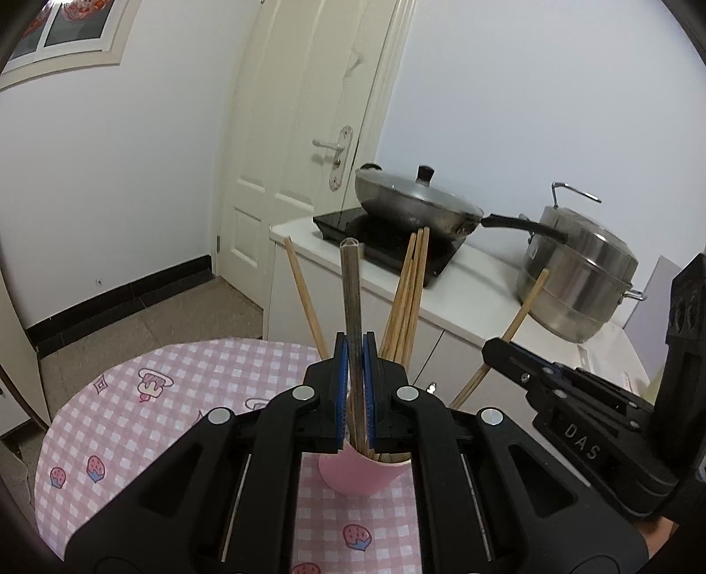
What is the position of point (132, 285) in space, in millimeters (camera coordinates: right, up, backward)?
(-1256, -75, -1156)

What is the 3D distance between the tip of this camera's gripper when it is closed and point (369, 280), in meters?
0.340

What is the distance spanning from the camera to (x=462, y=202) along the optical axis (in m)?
0.637

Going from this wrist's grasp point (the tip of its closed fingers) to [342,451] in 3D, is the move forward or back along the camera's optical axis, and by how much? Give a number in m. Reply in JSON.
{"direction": "forward", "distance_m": 0.043}

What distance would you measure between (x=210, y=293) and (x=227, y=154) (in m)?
0.808

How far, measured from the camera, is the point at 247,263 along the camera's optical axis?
1437 mm

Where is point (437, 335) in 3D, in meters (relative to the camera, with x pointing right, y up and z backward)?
(0.135, -0.105, -0.430)

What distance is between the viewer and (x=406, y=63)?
28.11 inches

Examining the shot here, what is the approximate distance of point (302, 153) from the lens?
1037 mm

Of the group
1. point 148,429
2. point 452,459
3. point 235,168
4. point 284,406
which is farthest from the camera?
point 235,168

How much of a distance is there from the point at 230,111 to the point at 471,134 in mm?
1225

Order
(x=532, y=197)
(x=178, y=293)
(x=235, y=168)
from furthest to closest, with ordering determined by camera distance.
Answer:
(x=178, y=293)
(x=235, y=168)
(x=532, y=197)

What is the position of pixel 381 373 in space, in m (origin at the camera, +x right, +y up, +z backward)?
(0.009, -0.035, -0.091)

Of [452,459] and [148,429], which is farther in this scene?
[148,429]

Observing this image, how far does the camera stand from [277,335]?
2.104 feet

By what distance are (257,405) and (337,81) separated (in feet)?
3.462

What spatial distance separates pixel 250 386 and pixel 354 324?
0.836ft

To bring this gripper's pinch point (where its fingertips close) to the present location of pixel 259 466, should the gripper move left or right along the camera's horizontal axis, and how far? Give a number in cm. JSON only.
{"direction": "left", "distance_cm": 2.2}

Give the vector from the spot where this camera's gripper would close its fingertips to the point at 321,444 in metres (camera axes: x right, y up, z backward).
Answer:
(-0.009, -0.014, 0.064)

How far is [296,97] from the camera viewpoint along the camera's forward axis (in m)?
0.967

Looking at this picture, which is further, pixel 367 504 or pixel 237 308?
pixel 237 308

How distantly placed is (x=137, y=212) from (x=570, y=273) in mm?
1709

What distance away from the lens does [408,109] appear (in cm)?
77.5

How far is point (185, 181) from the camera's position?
4.091ft

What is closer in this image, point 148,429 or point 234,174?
point 148,429

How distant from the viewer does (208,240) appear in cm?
156.5

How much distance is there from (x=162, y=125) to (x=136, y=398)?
4.433ft
